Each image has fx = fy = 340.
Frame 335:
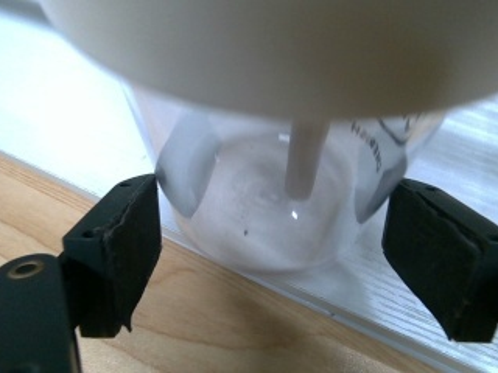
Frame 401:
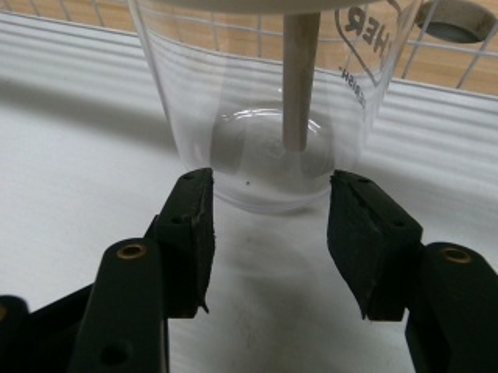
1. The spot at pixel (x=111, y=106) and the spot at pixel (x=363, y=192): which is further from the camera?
spot at pixel (x=111, y=106)
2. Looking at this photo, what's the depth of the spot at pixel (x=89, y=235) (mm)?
130
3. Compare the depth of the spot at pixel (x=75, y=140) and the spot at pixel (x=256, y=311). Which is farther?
spot at pixel (x=75, y=140)
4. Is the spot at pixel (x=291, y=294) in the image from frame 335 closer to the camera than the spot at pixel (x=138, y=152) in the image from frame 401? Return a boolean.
true
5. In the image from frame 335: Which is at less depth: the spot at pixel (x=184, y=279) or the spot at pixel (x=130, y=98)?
spot at pixel (x=184, y=279)
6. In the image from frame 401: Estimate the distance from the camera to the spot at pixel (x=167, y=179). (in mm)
141
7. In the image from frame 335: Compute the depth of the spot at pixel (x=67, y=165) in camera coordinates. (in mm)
140
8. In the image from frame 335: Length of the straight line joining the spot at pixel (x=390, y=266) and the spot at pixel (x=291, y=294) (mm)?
37
